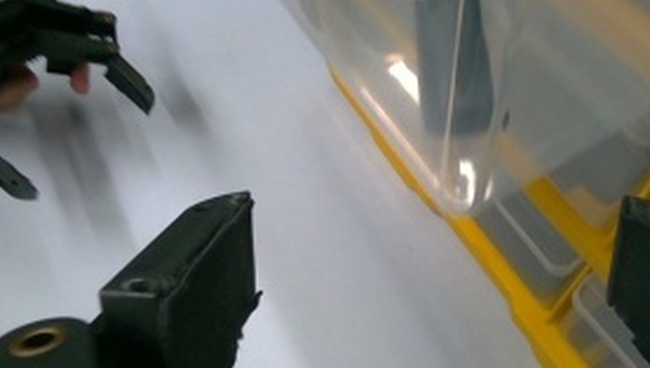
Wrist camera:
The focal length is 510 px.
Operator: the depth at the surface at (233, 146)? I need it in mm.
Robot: 411 mm.
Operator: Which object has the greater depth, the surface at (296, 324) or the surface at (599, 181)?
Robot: The surface at (296, 324).
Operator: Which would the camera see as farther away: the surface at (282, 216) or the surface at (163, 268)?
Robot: The surface at (282, 216).
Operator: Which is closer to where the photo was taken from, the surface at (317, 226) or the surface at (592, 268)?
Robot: The surface at (592, 268).
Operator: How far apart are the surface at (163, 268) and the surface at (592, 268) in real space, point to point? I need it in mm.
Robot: 195 mm.
